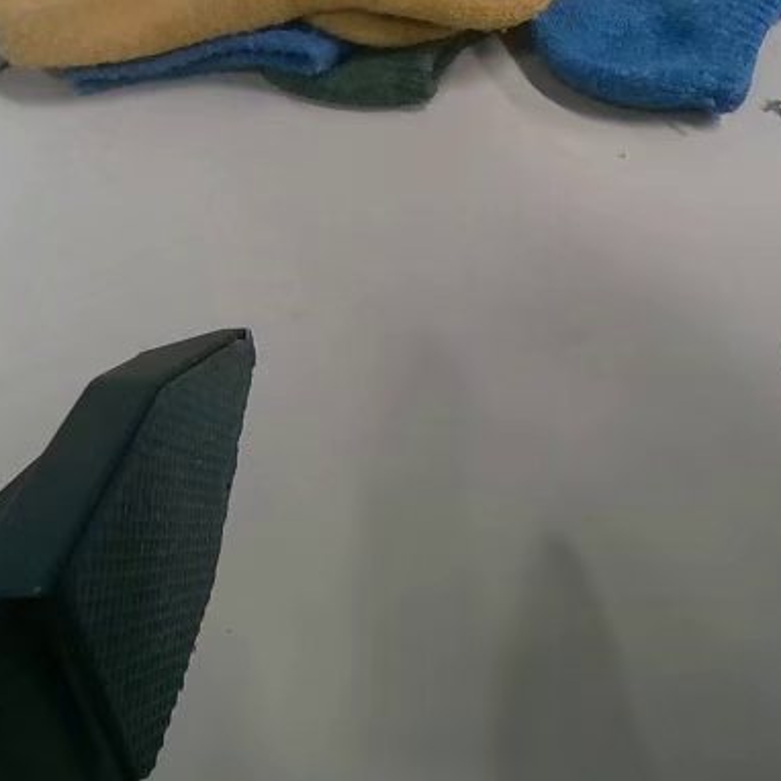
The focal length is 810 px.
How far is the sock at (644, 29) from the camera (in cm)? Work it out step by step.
Actual size ≈ 6.8 cm
Opposite edges: (532, 26), (763, 34)
Apparent size = √((763 − 532)² + (34 − 26)²) = 231 px
Distance from the camera = focal length × actual size / apparent size = 810 × 6.8 / 231 = 23.8 cm
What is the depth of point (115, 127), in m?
0.224
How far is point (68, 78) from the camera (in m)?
0.233
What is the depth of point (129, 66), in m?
0.233
